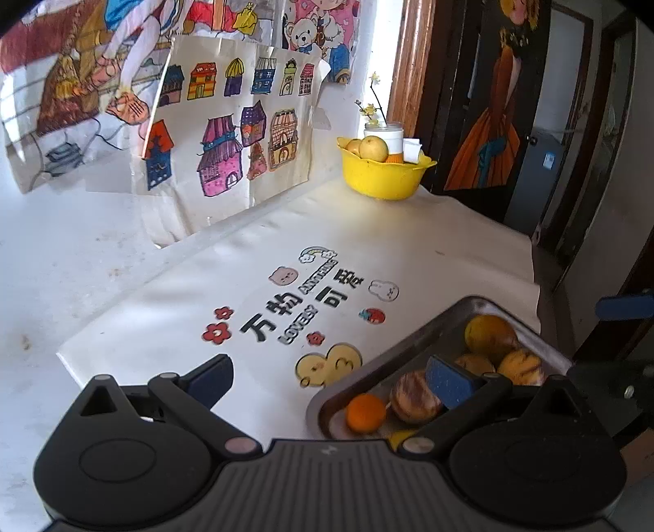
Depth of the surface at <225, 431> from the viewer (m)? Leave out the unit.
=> 0.065
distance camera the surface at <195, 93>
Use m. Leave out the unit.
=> 0.282
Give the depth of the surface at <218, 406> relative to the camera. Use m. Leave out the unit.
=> 0.241
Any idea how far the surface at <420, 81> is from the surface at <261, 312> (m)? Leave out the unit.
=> 0.620
